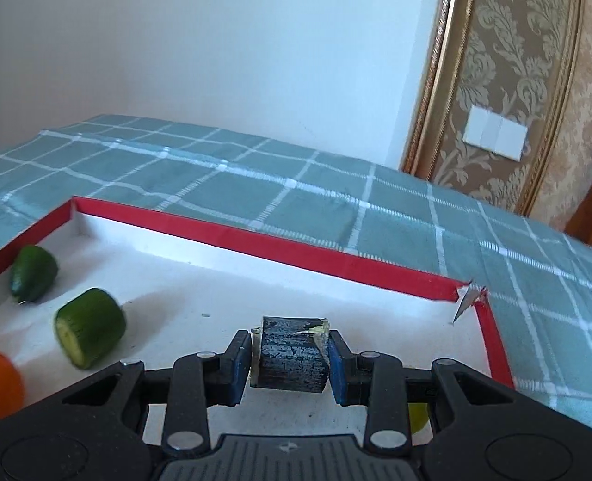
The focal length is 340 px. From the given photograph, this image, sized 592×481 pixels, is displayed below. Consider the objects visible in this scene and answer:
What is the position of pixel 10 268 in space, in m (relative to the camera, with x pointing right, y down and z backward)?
(-0.194, 0.017, -0.176)

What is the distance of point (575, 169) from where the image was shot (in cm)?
76.5

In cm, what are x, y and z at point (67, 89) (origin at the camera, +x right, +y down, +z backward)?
(-59.3, -40.5, -70.1)

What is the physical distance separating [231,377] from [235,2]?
0.79 m

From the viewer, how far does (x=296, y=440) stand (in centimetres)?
5.5

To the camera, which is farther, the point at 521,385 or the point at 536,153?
the point at 536,153

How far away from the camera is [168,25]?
64.7 centimetres

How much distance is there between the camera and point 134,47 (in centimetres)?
66.7

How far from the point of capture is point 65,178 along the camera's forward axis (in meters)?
0.34

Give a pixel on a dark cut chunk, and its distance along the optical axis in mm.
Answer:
(291,355), 123 mm

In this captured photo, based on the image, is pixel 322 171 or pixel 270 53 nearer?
pixel 322 171

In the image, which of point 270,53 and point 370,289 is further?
point 270,53

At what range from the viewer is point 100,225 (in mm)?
243

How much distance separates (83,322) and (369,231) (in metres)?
0.27

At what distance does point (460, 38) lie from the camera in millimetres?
577

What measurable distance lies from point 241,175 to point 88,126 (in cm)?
34.8

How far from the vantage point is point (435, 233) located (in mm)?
368

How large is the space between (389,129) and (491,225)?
432 millimetres
